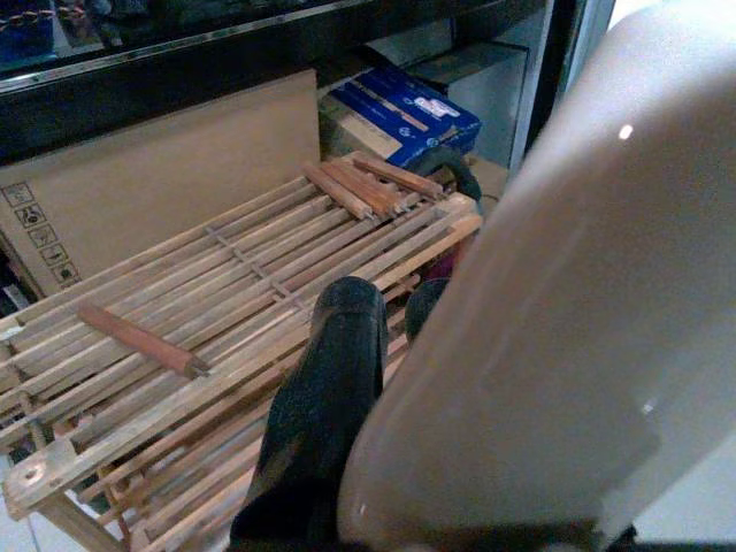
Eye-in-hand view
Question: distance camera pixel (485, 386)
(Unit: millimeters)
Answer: It's 67 millimeters away.

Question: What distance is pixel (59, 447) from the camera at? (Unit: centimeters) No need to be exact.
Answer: It's 38 centimeters away.

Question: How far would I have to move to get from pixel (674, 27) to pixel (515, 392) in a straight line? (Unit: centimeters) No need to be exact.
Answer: Roughly 5 centimeters in a straight line.

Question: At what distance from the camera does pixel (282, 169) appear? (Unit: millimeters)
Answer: Roughly 728 millimeters from the viewpoint.

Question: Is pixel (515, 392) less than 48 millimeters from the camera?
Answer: no

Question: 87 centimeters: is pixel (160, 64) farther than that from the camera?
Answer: no

